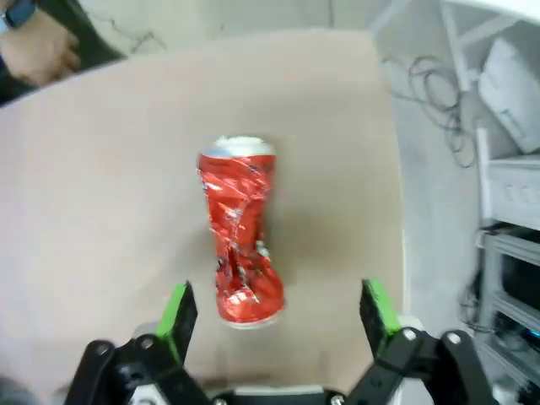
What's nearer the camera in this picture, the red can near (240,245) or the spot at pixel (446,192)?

the red can near (240,245)

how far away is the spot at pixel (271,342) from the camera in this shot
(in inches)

about 9.8 in

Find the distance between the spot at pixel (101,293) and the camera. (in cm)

about 23.5 cm

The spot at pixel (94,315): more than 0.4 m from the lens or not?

no

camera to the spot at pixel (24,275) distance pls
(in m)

about 0.229 m

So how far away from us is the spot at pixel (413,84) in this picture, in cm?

about 111.0 cm

